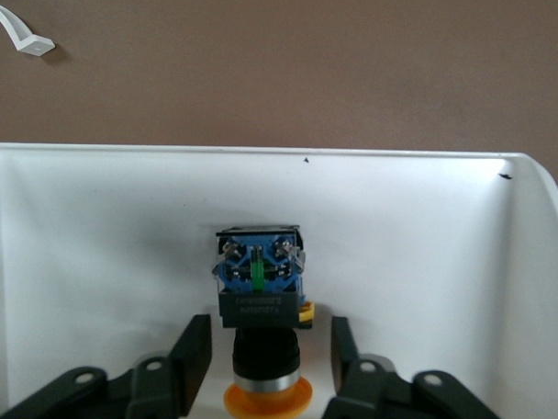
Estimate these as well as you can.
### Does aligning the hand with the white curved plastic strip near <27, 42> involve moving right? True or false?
False

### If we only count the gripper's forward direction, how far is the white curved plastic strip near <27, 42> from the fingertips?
Approximately 0.235 m

